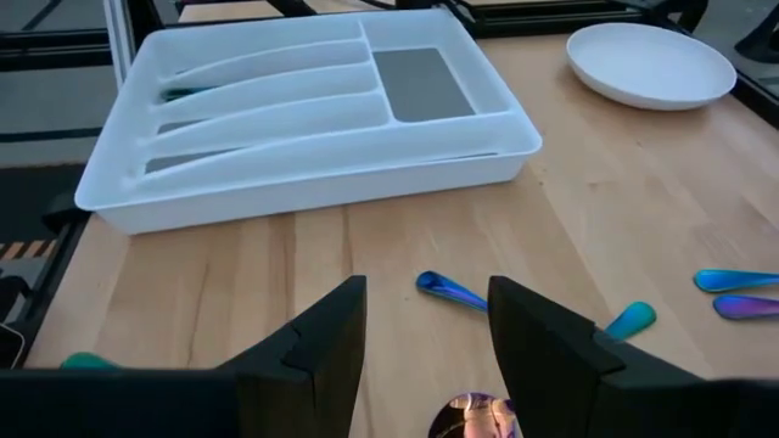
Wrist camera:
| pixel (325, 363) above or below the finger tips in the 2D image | Below |
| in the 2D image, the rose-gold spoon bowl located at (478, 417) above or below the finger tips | Below |
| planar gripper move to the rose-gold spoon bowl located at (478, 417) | Right: 0.040 meters, then down: 0.131 meters |
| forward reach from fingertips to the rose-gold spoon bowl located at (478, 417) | 0.076 meters |
